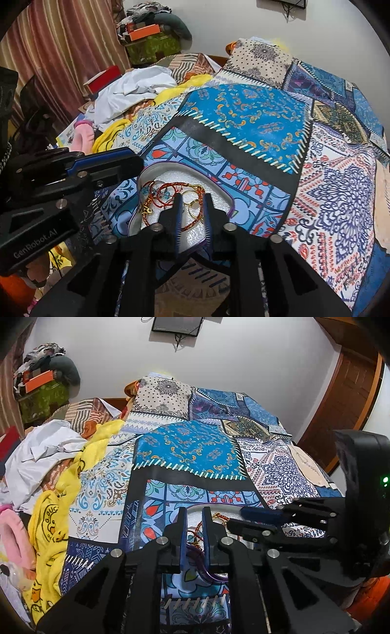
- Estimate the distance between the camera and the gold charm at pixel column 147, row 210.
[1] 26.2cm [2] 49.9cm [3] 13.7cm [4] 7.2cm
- 3
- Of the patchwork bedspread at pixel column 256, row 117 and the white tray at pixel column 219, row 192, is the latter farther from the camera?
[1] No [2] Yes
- 1
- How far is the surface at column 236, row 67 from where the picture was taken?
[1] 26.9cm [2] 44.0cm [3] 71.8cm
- 2
